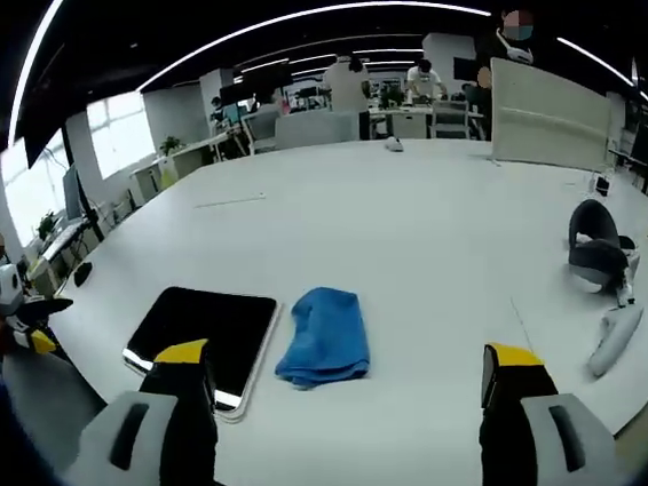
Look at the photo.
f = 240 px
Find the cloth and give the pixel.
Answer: 325,335
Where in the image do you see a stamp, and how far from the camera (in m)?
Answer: Not in frame
